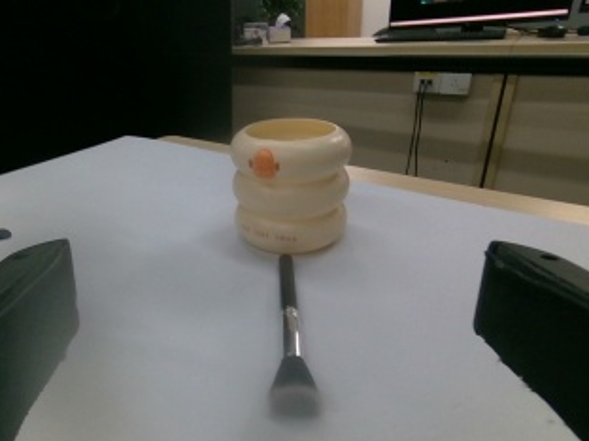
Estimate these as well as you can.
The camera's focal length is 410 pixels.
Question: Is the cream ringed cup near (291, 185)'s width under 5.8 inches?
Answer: Yes

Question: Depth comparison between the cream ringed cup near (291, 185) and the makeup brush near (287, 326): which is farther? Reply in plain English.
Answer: Of the cream ringed cup near (291, 185) and the makeup brush near (287, 326), the camera is farther from the cream ringed cup.

